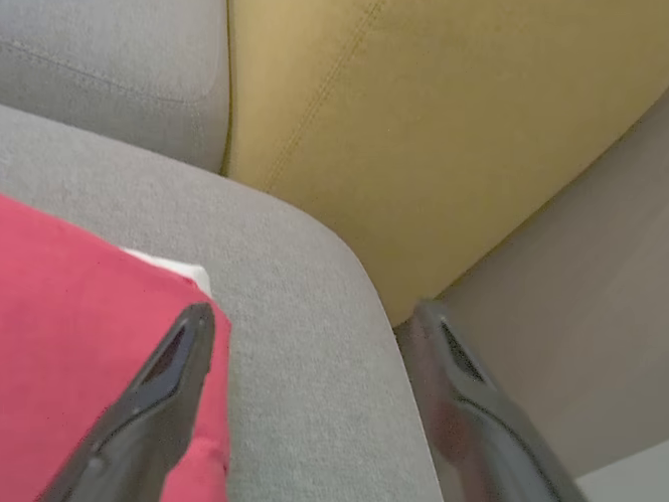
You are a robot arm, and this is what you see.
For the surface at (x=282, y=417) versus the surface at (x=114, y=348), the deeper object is the surface at (x=282, y=417).
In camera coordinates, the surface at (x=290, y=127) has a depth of 444 millimetres.
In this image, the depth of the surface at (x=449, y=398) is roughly 82 millimetres.
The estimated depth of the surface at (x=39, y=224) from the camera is 156 millimetres.
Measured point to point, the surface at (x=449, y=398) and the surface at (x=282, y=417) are 172 millimetres apart.
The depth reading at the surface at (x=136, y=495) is 67 millimetres.
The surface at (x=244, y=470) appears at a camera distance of 207 millimetres.
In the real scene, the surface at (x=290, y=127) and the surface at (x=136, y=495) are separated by 404 millimetres, point to point.
